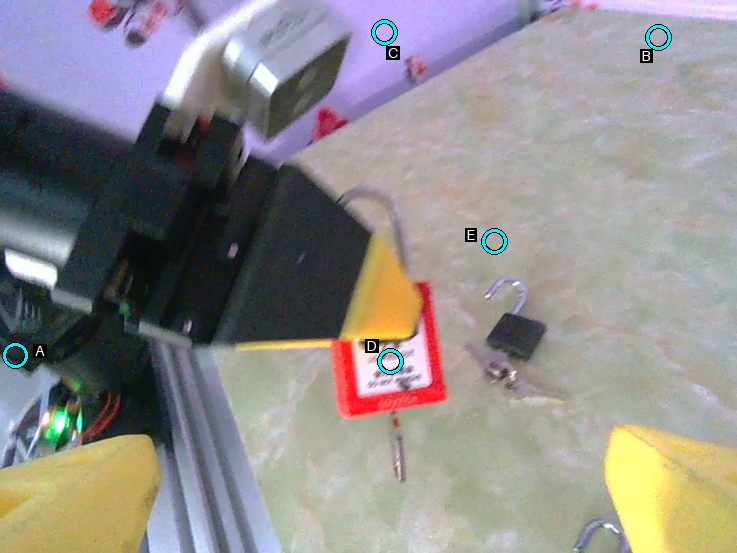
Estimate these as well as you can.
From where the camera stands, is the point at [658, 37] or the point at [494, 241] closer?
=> point at [494, 241]
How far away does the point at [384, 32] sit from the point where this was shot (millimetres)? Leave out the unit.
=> 693
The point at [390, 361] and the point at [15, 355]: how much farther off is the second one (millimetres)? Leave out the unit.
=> 156
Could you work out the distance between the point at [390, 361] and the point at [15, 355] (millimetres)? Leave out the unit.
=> 306
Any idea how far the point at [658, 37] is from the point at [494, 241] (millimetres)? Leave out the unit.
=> 405
